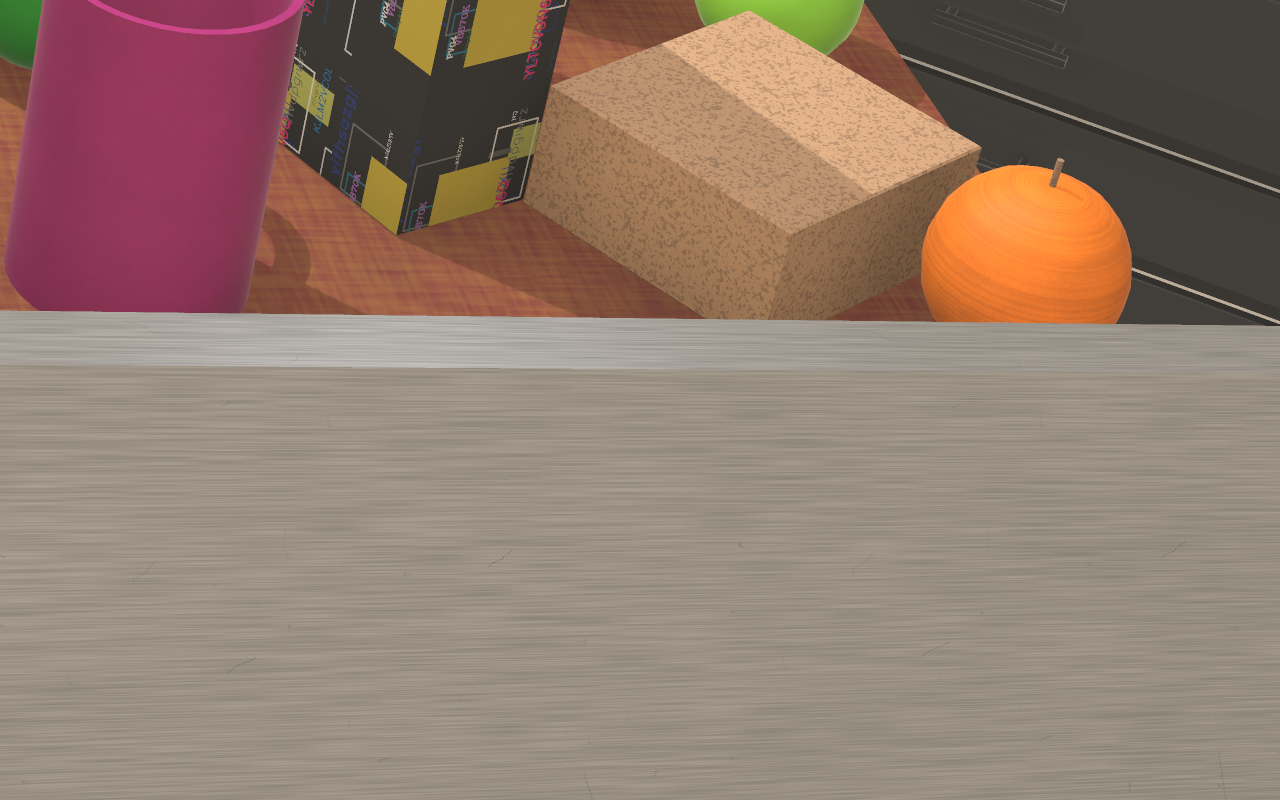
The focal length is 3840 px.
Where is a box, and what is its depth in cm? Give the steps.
Location: (746, 173)
Edge pixels: (577, 76), (915, 275)
Span in the image = √((915 - 577)² + (275 - 76)²) = 392 px
True span ≈ 14.0 cm
Depth = focal length · true span / span in the image = 3840 · 14.0 / 392 = 137.1 cm
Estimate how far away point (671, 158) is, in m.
1.292
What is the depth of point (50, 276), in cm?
121.3
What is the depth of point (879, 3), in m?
2.968
